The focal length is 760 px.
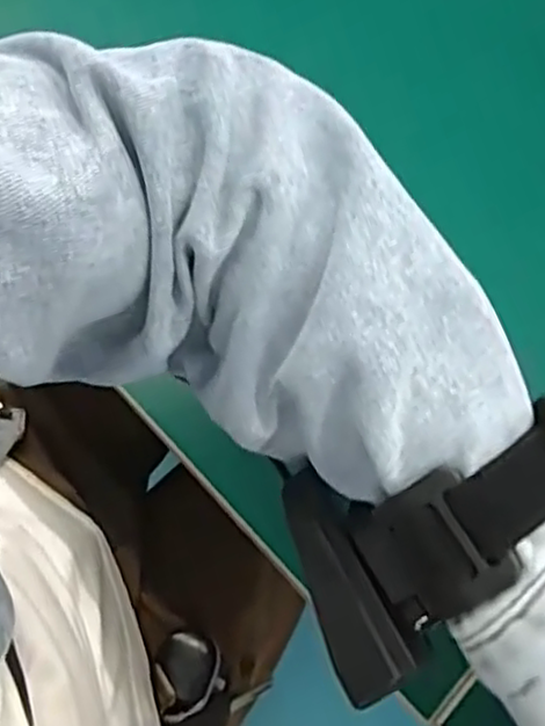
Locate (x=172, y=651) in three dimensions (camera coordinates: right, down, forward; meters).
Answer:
(-0.063, 0.176, 0.506)

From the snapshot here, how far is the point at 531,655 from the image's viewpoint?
20.6cm

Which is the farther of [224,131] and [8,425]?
[8,425]

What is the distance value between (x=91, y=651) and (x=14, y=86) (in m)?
0.311

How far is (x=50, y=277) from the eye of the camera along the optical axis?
0.627 feet

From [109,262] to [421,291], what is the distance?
0.087m

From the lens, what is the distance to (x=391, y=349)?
21.0cm

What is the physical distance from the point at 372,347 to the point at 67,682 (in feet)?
0.804

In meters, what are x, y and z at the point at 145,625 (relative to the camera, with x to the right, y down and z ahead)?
(-0.081, 0.164, 0.515)

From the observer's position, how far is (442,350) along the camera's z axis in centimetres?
22.0

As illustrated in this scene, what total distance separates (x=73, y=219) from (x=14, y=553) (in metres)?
0.250

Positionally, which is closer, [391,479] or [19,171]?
[19,171]

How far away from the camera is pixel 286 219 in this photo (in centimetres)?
21.4

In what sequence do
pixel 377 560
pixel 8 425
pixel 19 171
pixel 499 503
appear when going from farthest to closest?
pixel 8 425, pixel 377 560, pixel 499 503, pixel 19 171

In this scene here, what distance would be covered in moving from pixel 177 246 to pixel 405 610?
13.2 centimetres

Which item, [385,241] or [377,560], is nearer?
[385,241]

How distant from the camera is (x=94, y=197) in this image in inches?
7.52

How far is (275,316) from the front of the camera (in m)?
0.222

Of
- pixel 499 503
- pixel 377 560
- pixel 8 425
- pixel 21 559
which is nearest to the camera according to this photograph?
pixel 499 503

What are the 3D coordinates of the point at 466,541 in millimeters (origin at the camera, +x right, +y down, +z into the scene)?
(52, 46, 213)

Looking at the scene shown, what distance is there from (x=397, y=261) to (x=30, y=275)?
0.325ft

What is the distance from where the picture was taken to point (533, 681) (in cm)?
20.8

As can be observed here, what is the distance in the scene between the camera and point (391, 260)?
0.213 metres
